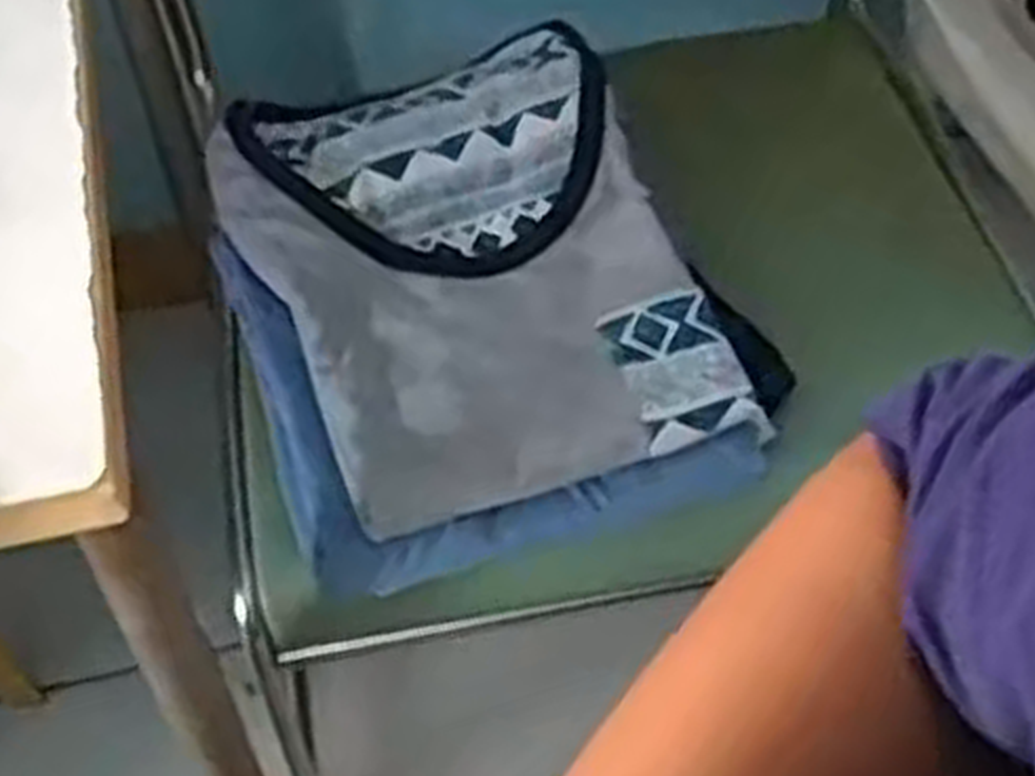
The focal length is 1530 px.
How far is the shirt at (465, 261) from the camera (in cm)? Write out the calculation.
Edges: (269, 399), (689, 261)
Real size ≈ 21.9 cm
Size in pixels = √((689 − 269)² + (399 − 261)²) = 442 px
Depth = focal length × real size / size in pixels = 1530 × 21.9 / 442 = 75.8 cm
